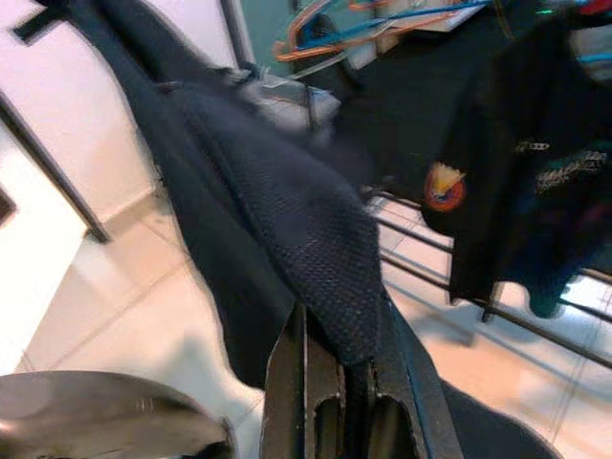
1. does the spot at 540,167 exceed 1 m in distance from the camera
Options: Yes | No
No
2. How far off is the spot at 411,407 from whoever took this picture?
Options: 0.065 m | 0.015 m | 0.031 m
0.065 m
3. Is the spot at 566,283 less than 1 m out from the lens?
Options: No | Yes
Yes
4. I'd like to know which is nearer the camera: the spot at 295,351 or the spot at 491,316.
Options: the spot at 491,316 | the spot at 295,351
the spot at 295,351
